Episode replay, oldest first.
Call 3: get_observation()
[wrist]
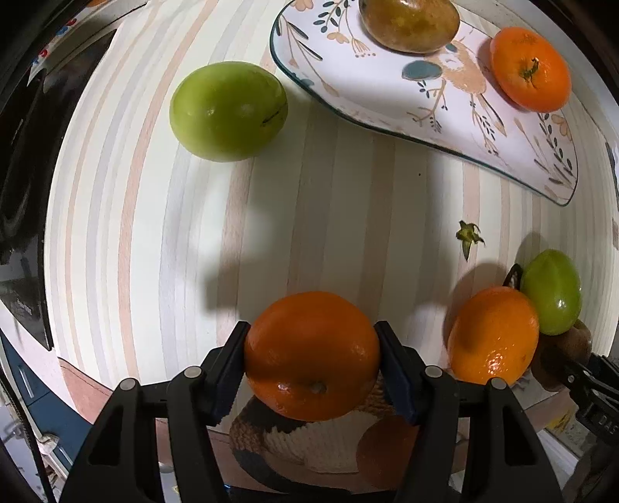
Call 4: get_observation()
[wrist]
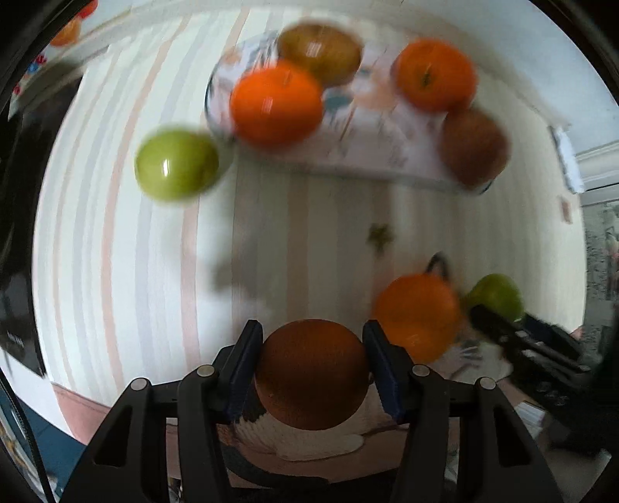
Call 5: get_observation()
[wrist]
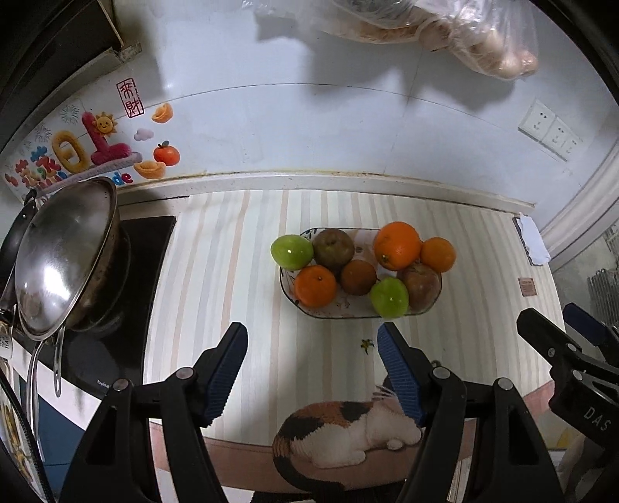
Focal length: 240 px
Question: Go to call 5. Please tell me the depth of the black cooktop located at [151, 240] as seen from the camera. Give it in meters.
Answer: Approximately 0.410 meters

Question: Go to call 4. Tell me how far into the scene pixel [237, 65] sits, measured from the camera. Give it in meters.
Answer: Approximately 0.141 meters

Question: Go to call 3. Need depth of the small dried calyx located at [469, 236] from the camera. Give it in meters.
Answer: Approximately 0.126 meters

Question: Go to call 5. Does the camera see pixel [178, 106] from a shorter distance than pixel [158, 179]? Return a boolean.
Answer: True

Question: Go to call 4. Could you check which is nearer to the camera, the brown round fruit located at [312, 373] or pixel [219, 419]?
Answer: Pixel [219, 419]

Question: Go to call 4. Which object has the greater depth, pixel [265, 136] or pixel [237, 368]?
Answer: Pixel [265, 136]

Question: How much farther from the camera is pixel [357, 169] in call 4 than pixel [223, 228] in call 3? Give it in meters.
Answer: 0.042 meters

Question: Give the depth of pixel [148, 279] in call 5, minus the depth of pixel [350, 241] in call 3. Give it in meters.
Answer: 0.247 meters

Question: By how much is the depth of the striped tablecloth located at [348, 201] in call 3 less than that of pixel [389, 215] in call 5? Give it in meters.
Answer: 0.343 meters

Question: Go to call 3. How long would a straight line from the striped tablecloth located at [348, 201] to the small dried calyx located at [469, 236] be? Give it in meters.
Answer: Approximately 0.082 meters

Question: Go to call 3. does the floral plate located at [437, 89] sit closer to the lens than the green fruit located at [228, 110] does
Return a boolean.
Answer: False

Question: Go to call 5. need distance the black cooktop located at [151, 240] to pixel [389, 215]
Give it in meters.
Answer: Approximately 0.499 meters

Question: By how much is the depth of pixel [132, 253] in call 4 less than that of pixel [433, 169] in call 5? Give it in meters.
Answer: 0.288 meters

